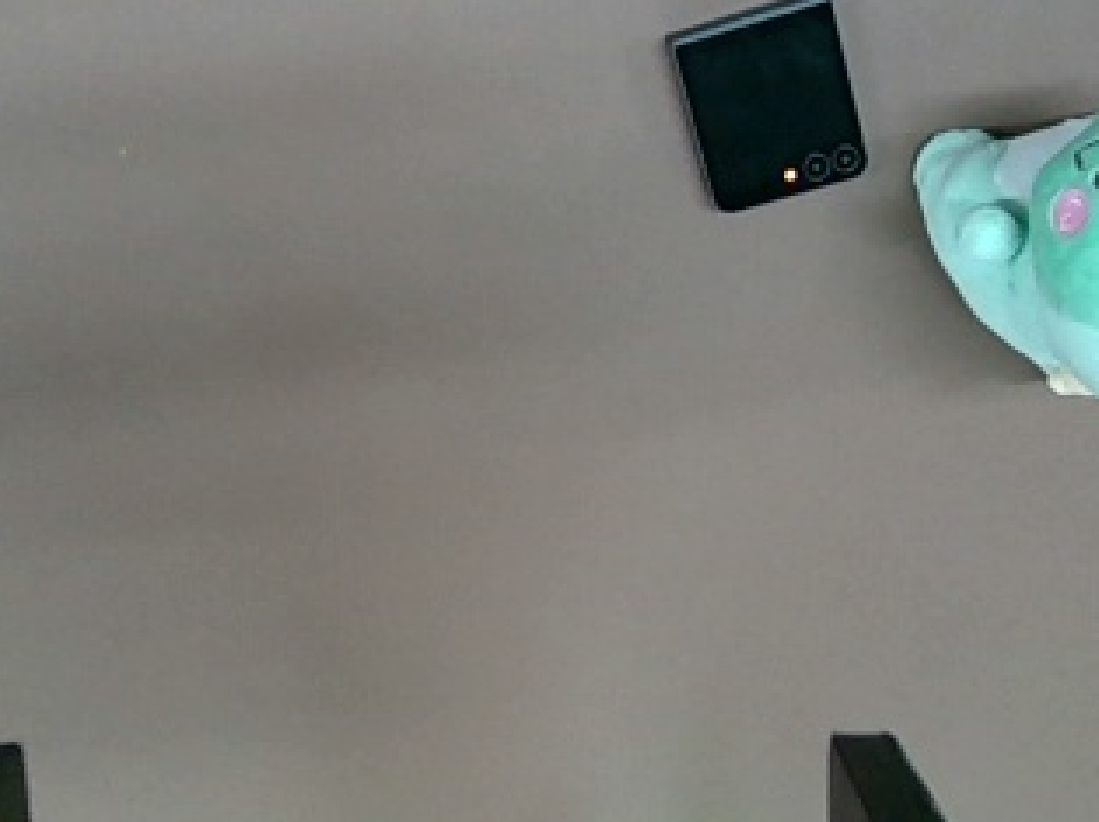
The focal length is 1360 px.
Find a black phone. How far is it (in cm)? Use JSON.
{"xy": [771, 110], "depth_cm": 58.6}
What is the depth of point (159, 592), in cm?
66.0
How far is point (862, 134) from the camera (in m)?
0.595
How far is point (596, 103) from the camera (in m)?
0.592
